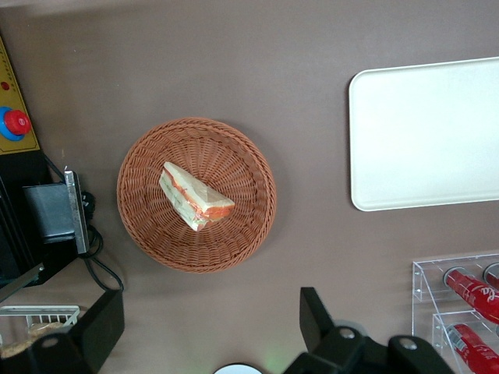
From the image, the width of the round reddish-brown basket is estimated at 0.289 m.
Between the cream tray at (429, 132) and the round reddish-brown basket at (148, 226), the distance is 0.569 m.
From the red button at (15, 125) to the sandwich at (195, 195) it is 0.330 m.
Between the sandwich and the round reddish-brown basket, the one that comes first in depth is the sandwich.
